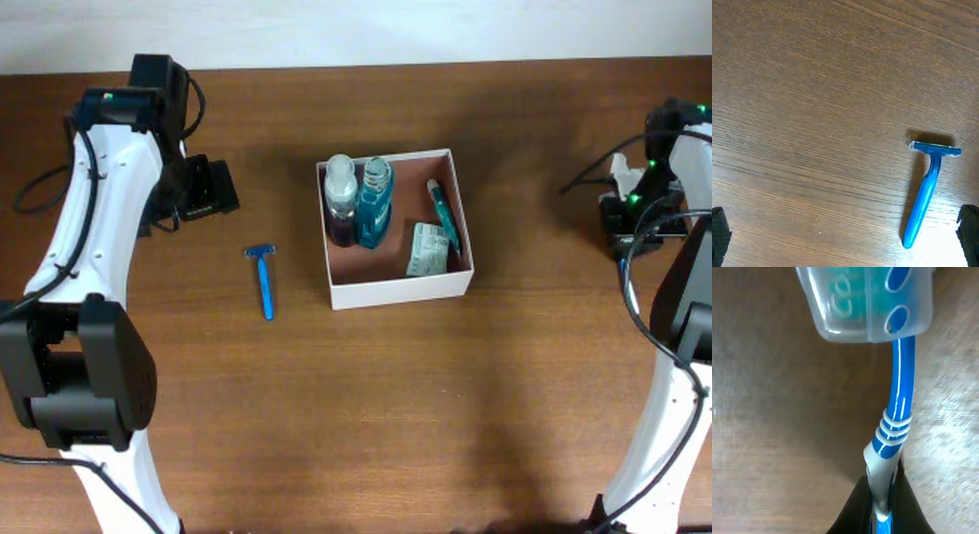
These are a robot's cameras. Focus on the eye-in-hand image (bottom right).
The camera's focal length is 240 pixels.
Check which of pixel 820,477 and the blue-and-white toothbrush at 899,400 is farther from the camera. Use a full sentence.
Between pixel 820,477 and the blue-and-white toothbrush at 899,400, the more distant from the lens is pixel 820,477.
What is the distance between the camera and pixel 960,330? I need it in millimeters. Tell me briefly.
The depth of pixel 960,330 is 58 mm.
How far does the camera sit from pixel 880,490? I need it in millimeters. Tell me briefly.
The camera sees pixel 880,490 at a depth of 81 mm.
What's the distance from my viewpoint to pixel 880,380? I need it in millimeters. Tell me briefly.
Pixel 880,380 has a depth from the camera of 69 mm.
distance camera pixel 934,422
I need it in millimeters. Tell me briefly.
The range from the camera to pixel 934,422 is 76 mm.
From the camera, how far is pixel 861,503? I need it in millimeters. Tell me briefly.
The distance from the camera to pixel 861,503 is 70 mm.
